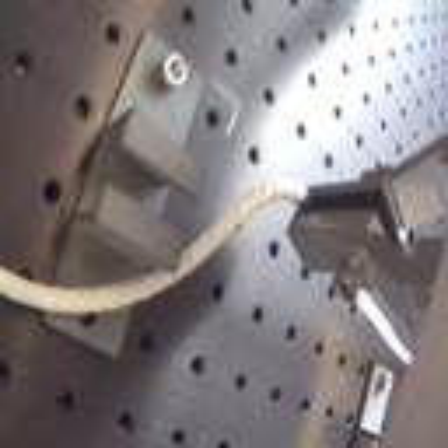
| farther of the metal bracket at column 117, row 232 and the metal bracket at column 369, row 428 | the metal bracket at column 369, row 428 |
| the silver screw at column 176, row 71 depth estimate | 12.6 cm |
